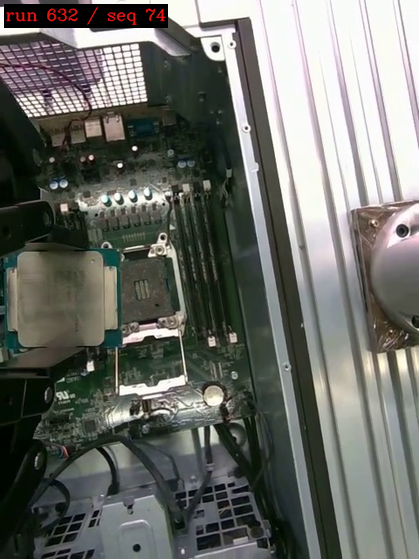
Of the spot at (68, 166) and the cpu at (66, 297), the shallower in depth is the cpu at (66, 297).
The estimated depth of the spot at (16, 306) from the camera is 0.153 m.
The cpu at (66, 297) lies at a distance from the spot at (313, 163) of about 0.316 m.
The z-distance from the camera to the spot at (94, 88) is 0.271 m.
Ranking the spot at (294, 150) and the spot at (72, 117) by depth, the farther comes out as the spot at (294, 150).
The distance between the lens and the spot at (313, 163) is 0.377 m.
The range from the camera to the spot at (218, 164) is 0.331 m.
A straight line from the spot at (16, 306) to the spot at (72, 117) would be 0.221 m long.
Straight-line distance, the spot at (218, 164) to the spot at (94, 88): 0.124 m.
